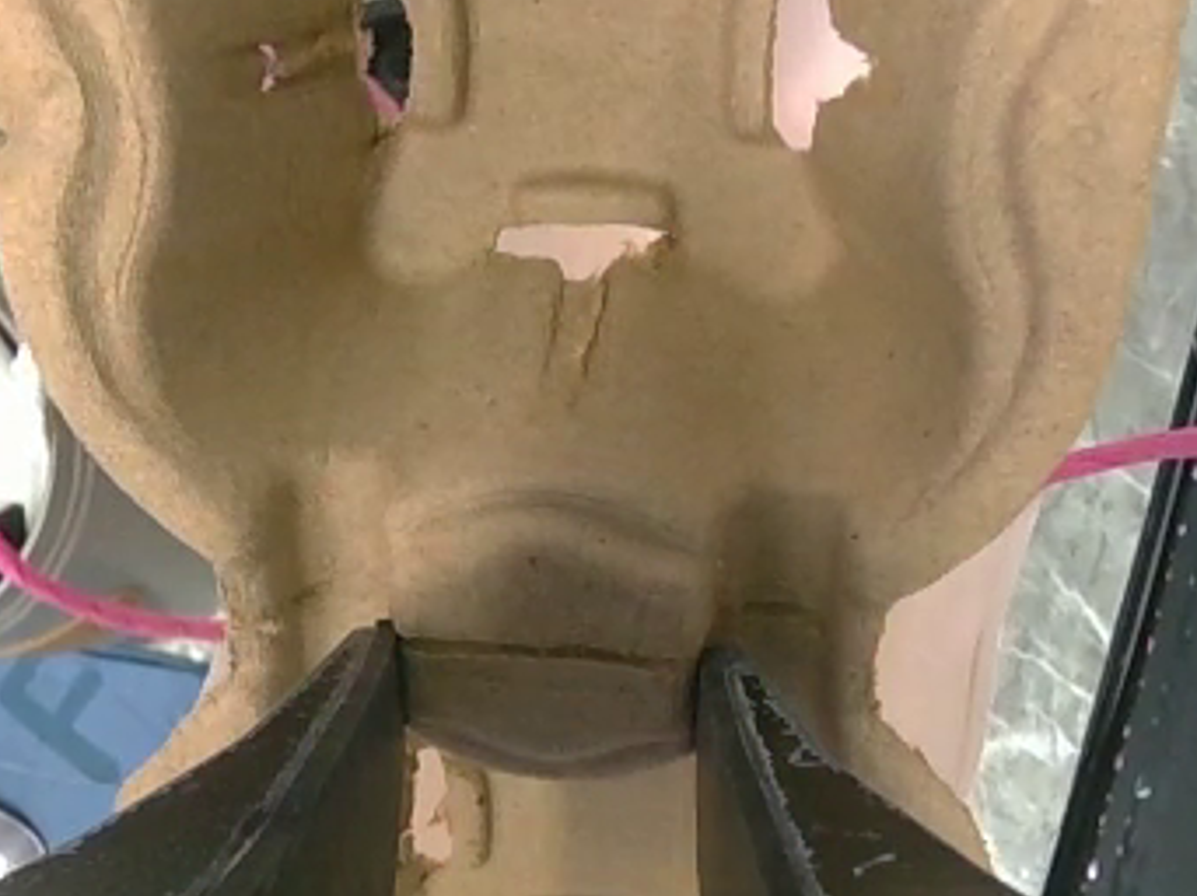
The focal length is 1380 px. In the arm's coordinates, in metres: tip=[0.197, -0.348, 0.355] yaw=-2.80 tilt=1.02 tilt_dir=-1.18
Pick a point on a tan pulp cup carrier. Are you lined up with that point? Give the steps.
Tan pulp cup carrier: at (740, 435)
Spot straight below the gripper: (560, 675)
Error right in the picture: about 0.019 m
Error up in the picture: about 0.025 m
Picture right, in the arm's axes = (cos(yaw), sin(yaw)) = (cos(-2.80), sin(-2.80)) = (-0.942, -0.335)
Picture up, in the arm's axes = (-sin(yaw), cos(yaw)) = (0.335, -0.942)
Move = error right * picture right + error up * picture up = 0.019 * (-0.942, -0.335) + 0.025 * (0.335, -0.942) = (-0.010, -0.030) m
New position = tip + move = (0.197, -0.348) + (-0.010, -0.030) = (0.187, -0.378) m
Distance to move = sqrt((-0.010)^2 + (-0.030)^2) = 0.032 m
Lined up (within 0.02 m)? 0.032 >= 0.02, so no
